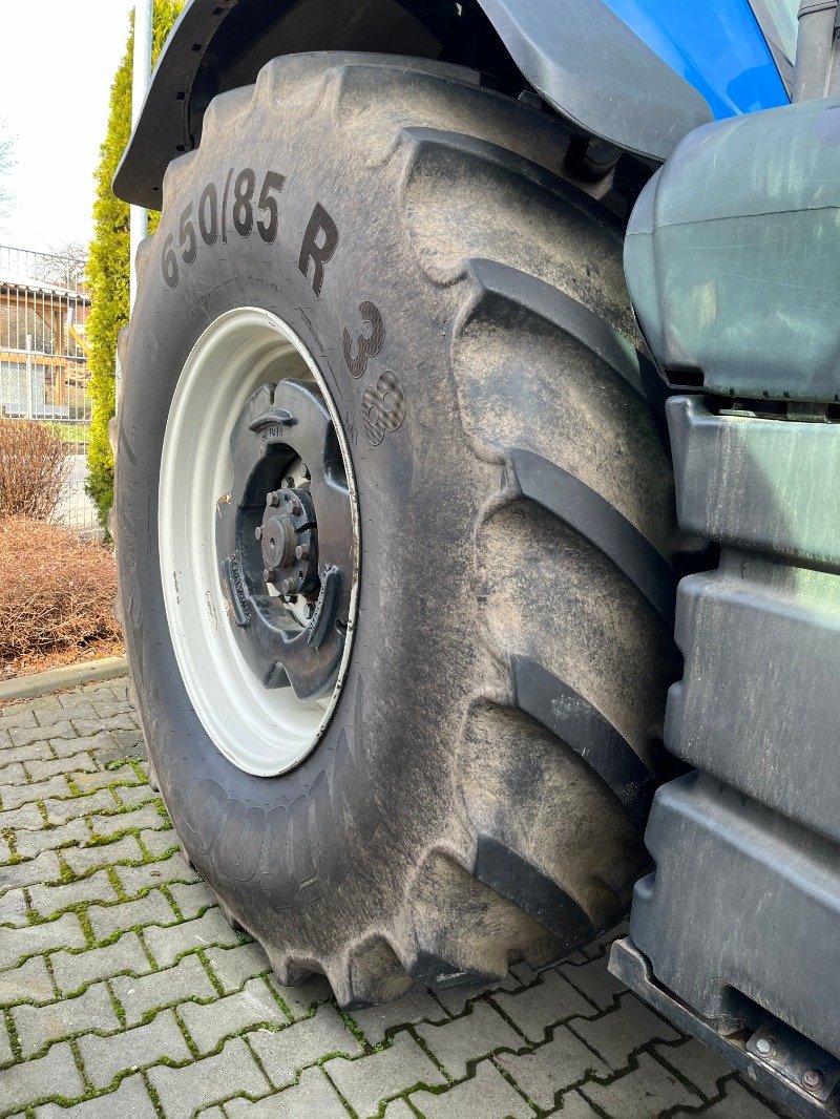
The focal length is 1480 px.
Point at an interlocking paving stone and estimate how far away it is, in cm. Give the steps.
Location: (133, 1049)
Edge pixels: (83, 1063), (183, 1034)
Apparent span = sqrt((183 - 83)^2 + (1063 - 1034)^2) = 104 px
Physical span ≈ 21.2 cm
Depth = focal length * physical span / apparent span = 1480 * 21.2 / 104 = 301.7 cm
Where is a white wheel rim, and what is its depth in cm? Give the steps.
Location: (191, 543)
Edge pixels: (218, 318), (246, 772)
Apparent span = sqrt((246 - 218)^2 + (772 - 318)^2) = 455 px
Physical span ≈ 111.4 cm
Depth = focal length * physical span / apparent span = 1480 * 111.4 / 455 = 362.4 cm
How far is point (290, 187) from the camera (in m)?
2.816
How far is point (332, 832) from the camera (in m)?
2.806
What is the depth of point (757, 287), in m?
2.103
